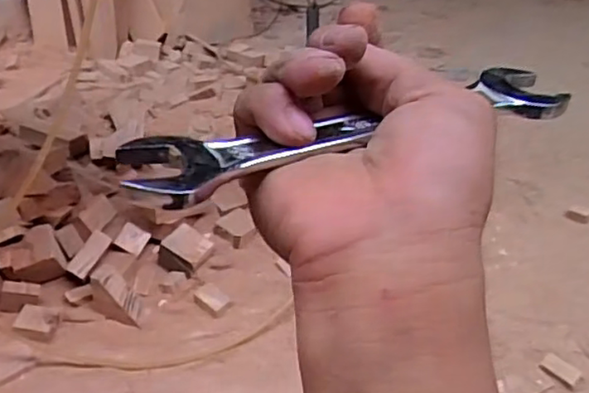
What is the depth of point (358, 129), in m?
0.262
